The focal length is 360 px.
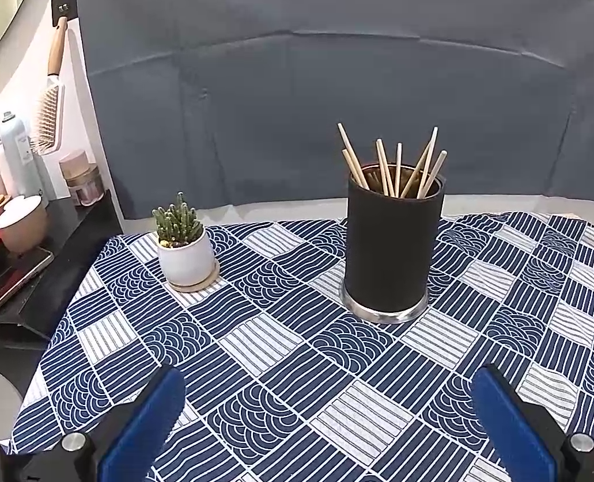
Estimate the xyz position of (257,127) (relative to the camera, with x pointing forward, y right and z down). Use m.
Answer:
(0.600, -0.071, -0.200)

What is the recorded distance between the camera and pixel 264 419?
31.6 centimetres

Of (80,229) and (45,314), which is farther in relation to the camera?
(80,229)

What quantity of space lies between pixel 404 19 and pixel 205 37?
1.081ft

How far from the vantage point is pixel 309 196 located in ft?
2.22

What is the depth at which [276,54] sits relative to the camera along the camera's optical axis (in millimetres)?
531

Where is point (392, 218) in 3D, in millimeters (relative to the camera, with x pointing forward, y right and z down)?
(342, 94, -23)

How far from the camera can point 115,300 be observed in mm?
476

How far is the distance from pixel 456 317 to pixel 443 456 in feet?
0.64

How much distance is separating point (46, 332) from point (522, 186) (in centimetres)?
94.0

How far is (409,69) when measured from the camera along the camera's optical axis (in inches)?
21.33

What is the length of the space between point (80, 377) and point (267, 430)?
248 millimetres

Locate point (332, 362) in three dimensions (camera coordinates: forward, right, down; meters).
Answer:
(0.372, 0.038, 0.133)

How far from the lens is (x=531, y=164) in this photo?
636 mm

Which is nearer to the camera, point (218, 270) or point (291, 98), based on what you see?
point (218, 270)

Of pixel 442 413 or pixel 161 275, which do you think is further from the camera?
pixel 161 275

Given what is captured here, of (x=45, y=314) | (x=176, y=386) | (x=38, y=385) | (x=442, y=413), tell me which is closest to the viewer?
(x=176, y=386)

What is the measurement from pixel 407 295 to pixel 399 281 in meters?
0.03

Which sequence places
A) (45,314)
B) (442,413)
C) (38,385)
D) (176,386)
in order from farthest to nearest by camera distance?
(45,314) → (38,385) → (442,413) → (176,386)

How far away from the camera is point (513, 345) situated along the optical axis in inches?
14.20

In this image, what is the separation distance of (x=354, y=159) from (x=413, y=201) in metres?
0.09

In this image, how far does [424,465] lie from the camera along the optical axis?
0.847 feet

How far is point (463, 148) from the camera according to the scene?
621 mm
